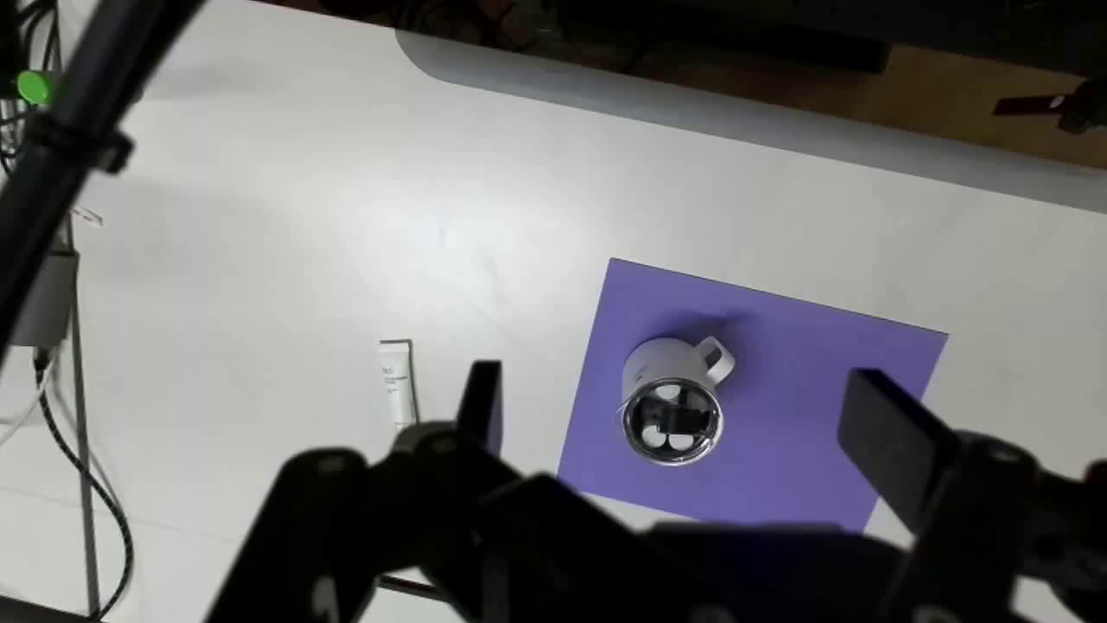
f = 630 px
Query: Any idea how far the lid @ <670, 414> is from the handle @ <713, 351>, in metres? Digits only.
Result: 0.074
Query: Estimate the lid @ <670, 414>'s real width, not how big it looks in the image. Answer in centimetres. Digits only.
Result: 8.4
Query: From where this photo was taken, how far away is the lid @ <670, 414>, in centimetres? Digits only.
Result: 55.0
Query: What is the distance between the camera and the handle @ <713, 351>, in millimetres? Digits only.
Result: 579
